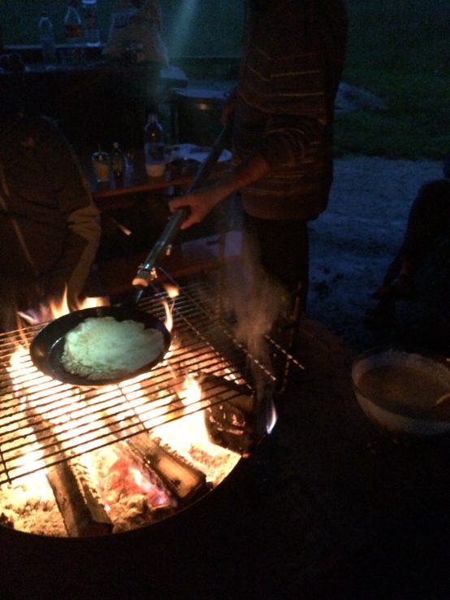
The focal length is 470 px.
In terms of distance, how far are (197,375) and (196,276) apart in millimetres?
2483

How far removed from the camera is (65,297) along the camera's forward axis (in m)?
3.00

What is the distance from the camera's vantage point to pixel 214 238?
4.43 meters

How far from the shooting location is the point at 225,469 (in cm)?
183

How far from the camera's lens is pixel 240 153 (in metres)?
2.66

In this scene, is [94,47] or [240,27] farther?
[240,27]

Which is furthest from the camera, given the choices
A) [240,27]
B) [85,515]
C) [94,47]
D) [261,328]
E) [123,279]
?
[240,27]

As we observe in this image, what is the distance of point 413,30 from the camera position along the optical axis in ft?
63.5

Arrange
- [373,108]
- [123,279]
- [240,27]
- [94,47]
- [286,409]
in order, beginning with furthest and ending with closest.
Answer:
[240,27]
[373,108]
[94,47]
[123,279]
[286,409]

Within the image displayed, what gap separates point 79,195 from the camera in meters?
2.96

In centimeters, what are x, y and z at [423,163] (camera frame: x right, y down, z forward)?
(356, -244, 849)

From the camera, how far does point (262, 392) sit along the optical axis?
1.97 m

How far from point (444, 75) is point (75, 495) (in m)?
17.2

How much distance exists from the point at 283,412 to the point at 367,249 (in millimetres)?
3658

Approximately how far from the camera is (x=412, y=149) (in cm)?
922

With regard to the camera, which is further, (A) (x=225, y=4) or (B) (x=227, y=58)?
(A) (x=225, y=4)

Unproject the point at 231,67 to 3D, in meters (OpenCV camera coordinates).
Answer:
(0.16, -6.16, 12.53)

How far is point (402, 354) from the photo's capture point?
197 cm

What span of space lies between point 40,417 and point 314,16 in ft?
6.83

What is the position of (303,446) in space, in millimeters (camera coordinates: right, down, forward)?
(319, 597, 1930)

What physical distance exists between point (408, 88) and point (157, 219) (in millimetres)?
12639

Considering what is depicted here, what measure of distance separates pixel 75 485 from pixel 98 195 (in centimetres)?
216

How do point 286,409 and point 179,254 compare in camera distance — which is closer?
point 286,409
